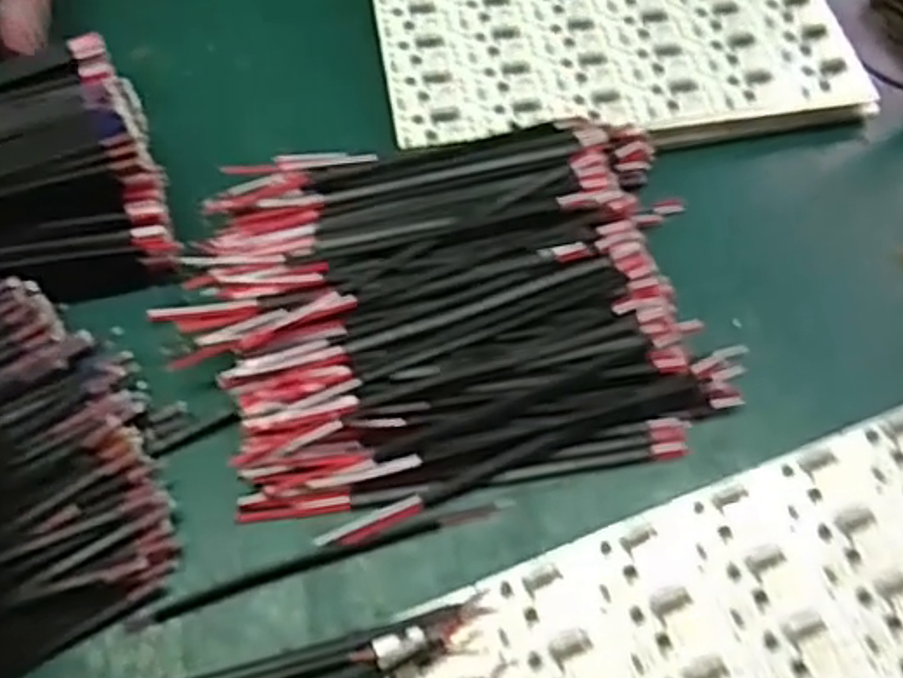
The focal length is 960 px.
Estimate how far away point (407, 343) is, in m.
0.40
